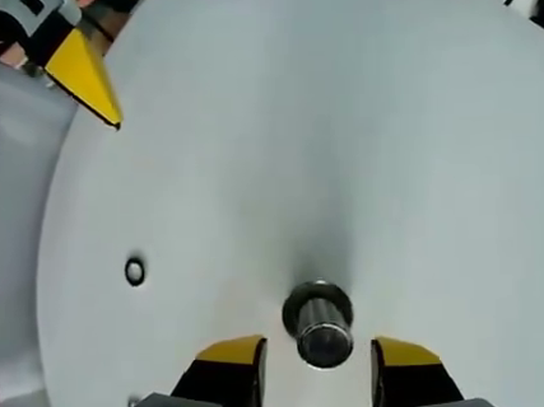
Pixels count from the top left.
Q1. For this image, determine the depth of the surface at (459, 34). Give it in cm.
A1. Depth: 16.9cm.

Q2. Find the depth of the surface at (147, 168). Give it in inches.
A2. 6.8in, roughly.

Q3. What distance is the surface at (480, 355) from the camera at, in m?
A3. It's 0.118m away.

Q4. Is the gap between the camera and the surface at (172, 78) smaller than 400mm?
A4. yes

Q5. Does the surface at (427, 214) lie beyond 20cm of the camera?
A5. no

